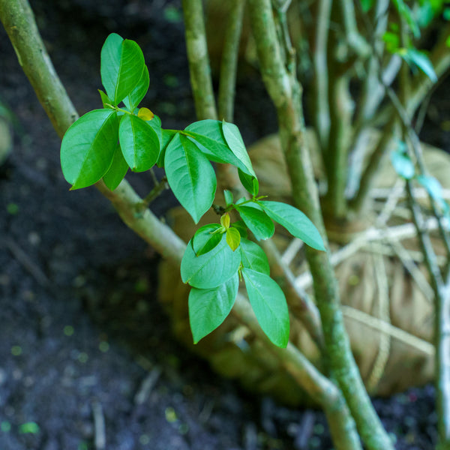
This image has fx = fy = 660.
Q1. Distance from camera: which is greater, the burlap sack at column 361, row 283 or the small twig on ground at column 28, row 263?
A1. Farther: the small twig on ground

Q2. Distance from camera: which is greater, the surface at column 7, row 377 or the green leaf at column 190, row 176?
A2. Farther: the surface at column 7, row 377

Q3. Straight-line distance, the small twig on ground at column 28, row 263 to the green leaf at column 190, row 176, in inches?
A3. It comes to 30.3 inches.

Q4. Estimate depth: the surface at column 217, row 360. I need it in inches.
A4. Its depth is about 37.1 inches.

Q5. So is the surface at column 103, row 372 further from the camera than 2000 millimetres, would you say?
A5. no

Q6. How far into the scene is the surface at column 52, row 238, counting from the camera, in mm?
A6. Looks like 1165 millimetres.

